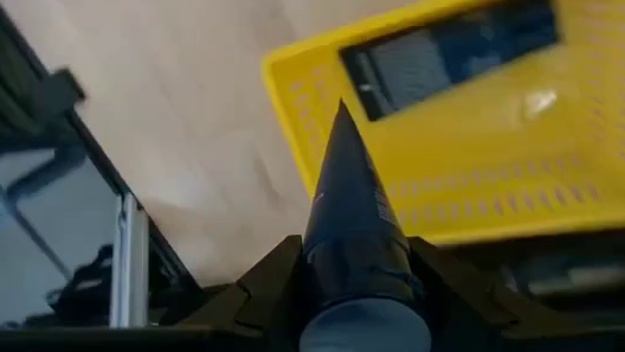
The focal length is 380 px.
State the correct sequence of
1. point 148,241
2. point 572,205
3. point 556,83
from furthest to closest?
1. point 148,241
2. point 556,83
3. point 572,205

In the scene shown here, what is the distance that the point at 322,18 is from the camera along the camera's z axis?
0.701 ft

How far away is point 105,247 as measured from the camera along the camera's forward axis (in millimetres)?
366

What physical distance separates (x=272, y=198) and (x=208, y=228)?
0.233 feet

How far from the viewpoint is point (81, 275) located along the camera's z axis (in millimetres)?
404

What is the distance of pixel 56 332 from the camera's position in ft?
0.12

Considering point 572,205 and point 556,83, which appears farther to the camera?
point 556,83

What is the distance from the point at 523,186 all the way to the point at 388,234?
0.15 m

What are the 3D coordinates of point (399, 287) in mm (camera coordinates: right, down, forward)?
(16, 20, 70)

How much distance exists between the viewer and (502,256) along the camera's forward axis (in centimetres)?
24.7

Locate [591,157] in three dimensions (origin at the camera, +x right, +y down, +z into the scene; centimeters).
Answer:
(14.3, -1.0, 19.7)

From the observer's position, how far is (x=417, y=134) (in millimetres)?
230

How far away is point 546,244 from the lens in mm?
237

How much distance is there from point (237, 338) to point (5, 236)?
18.58 inches

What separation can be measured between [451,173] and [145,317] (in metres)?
0.26

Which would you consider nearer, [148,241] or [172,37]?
[172,37]

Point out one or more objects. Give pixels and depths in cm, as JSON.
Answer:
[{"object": "yellow bin", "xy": [488, 123], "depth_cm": 21.6}]

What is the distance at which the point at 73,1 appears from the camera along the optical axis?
0.819ft
